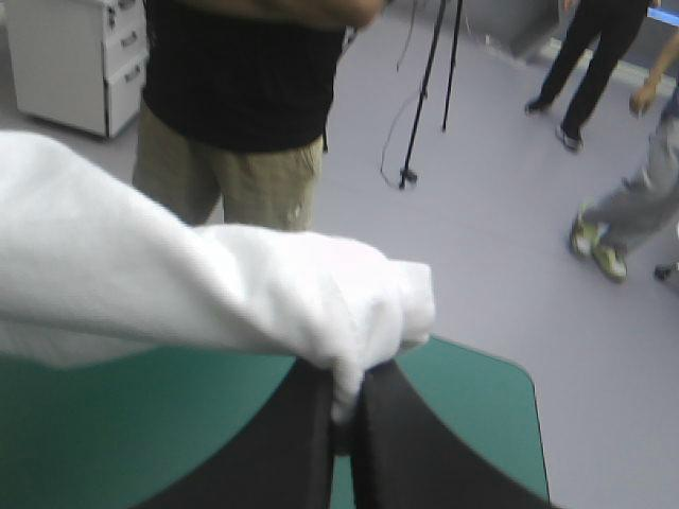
Operator: distance camera point column 515, row 27
Robot: Around 467 cm.
Operator: depth of point column 570, row 252
Robot: Around 249 cm.
Operator: For point column 213, row 493 and point column 379, row 214, whose distance to the camera is larger?
Robot: Point column 379, row 214.
